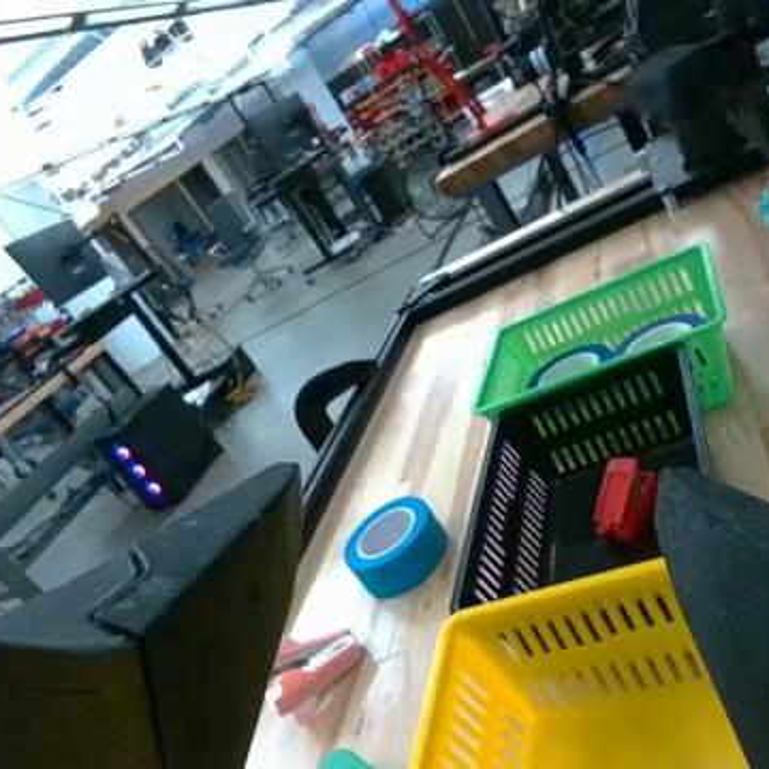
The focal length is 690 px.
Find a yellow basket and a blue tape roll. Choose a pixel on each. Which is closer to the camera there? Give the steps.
Yellow basket: pixel (569, 682), depth ≈ 27.3 cm
Blue tape roll: pixel (398, 543), depth ≈ 40.9 cm
Compare the depths: 27.3 < 40.9
Answer: yellow basket
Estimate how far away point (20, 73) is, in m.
4.009
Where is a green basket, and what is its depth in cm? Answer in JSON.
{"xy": [667, 289], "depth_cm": 45.4}
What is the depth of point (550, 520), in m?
0.382
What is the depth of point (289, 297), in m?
4.599
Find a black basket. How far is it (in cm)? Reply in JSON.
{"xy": [620, 415], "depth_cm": 38.4}
